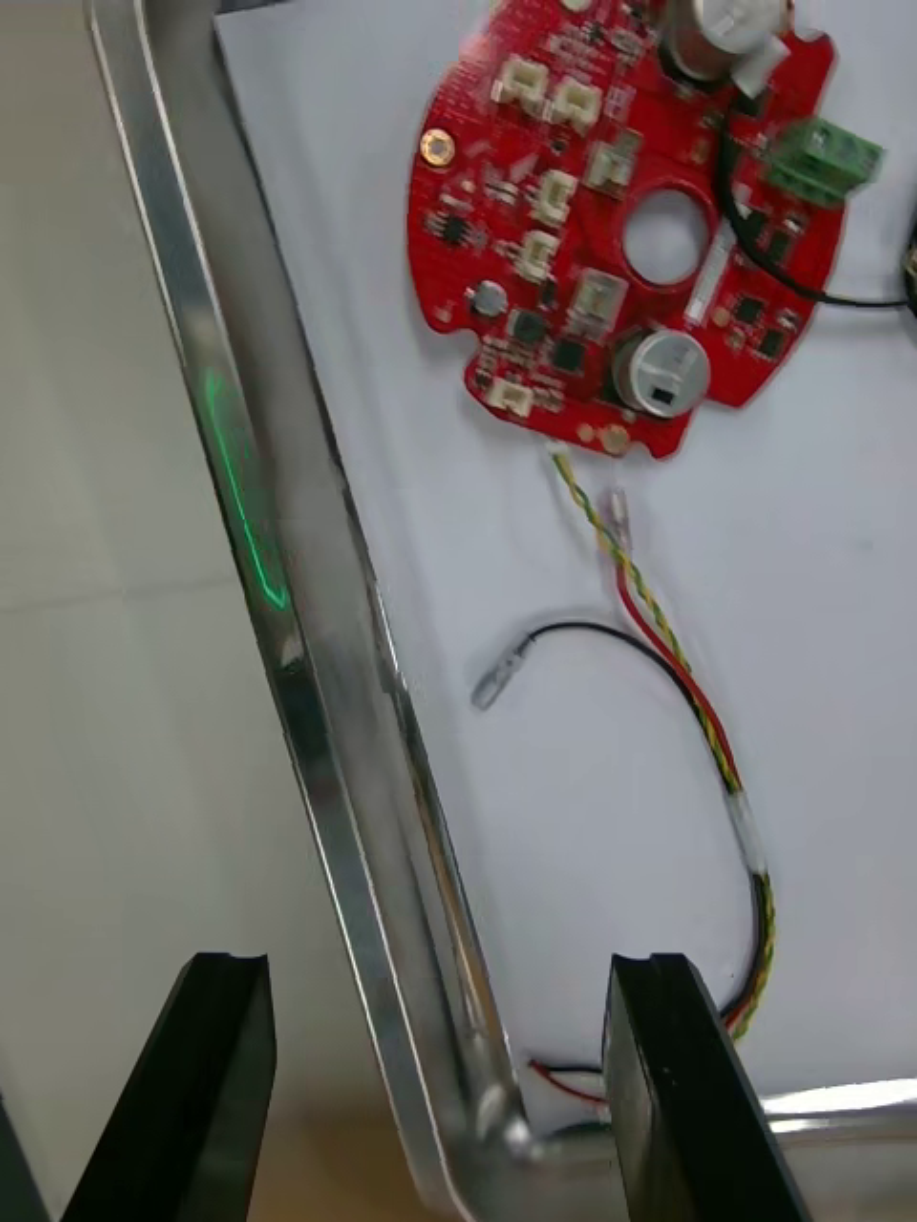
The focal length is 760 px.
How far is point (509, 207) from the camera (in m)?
0.151
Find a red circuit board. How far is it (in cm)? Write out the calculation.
Pixel: (491, 172)
Opposite edges: (417, 289), (711, 182)
Apparent size = sqrt((711 - 417)^2 + (289 - 182)^2) = 313 px
True size: about 6.4 cm
Distance = focal length * true size / apparent size = 760 * 6.4 / 313 = 15.5 cm
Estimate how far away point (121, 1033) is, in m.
0.236
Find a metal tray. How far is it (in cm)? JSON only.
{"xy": [354, 739], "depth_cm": 17.5}
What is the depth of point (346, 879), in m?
0.176
